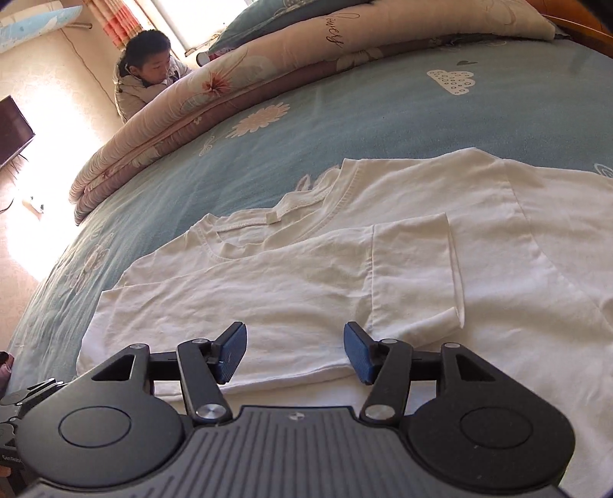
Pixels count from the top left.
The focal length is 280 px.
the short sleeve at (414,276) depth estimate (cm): 15.1
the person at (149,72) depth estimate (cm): 87.6
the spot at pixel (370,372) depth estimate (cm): 8.9
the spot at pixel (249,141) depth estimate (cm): 46.5
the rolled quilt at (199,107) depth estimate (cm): 68.0
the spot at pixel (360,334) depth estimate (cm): 11.1
